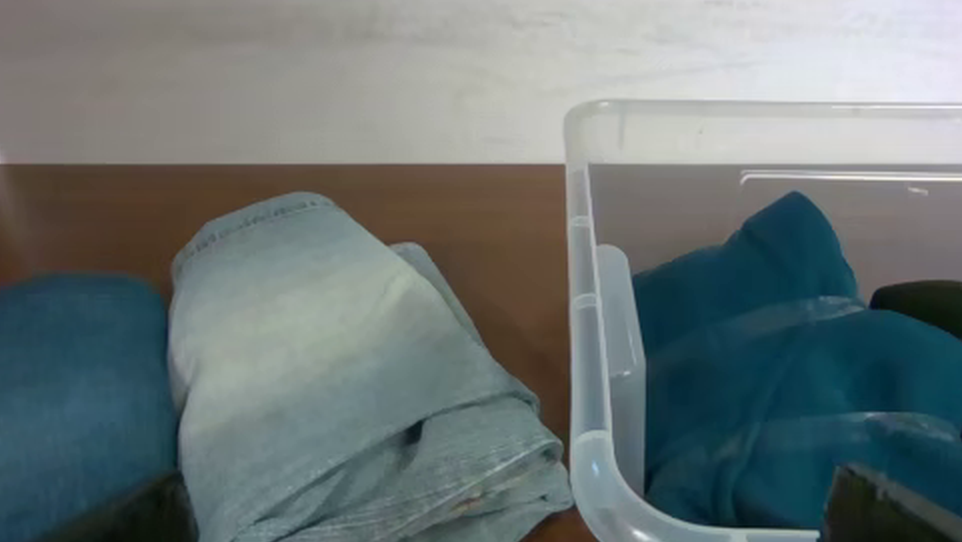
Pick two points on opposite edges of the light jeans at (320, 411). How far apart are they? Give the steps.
Real size ≈ 14.9 cm
Edge pixels: (180, 431), (519, 383)
Size in the image = sqrt((519 - 180)^2 + (431 - 383)^2) = 342 px
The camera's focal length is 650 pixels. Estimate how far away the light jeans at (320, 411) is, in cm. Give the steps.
Distance from the camera = focal length * real size / size in the image = 650 * 14.9 / 342 = 28.3 cm
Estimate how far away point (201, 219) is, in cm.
53.6
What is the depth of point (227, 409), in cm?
28.8
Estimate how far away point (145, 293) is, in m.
0.358
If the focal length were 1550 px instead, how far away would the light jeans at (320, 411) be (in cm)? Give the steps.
Distance from the camera = focal length * real size / size in the image = 1550 * 14.9 / 342 = 67.5 cm
